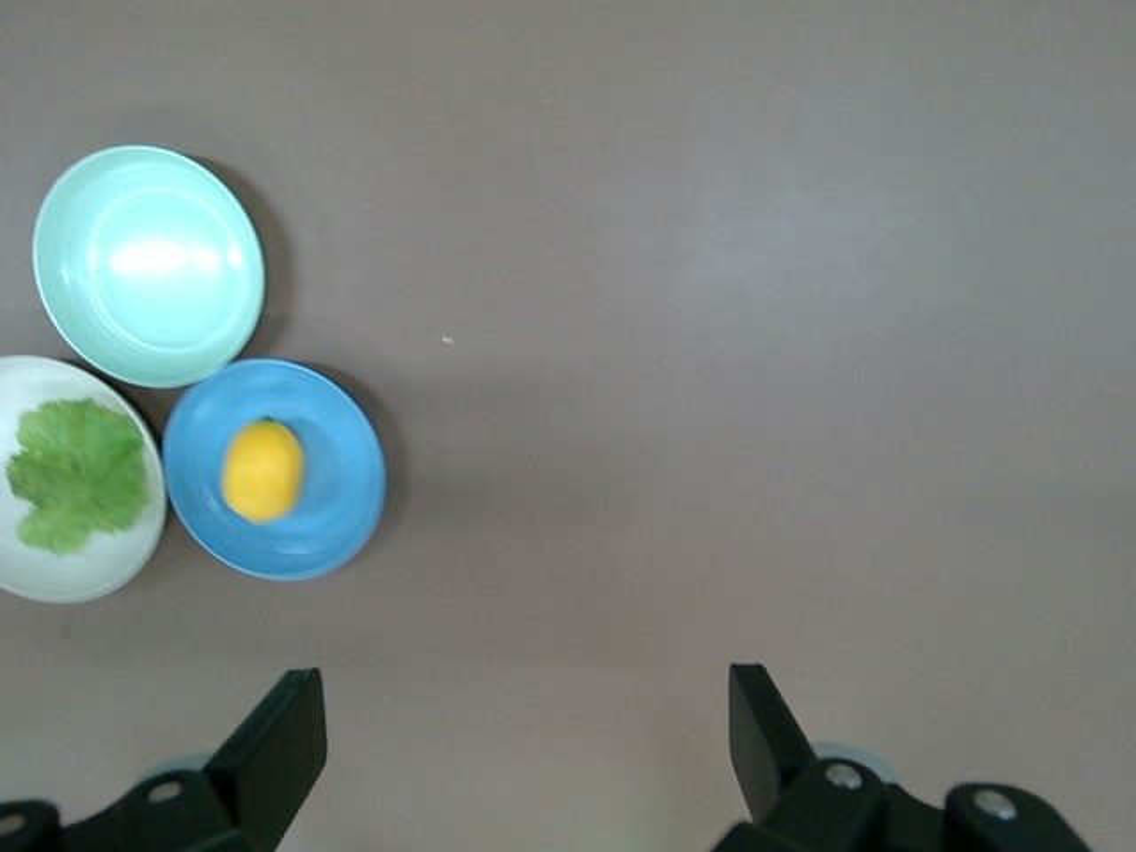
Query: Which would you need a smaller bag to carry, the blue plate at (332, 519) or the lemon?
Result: The lemon.
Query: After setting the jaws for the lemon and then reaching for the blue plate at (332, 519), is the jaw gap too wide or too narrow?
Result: Too narrow.
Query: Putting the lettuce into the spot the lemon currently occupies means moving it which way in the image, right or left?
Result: Right.
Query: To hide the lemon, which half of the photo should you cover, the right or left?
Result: Left.
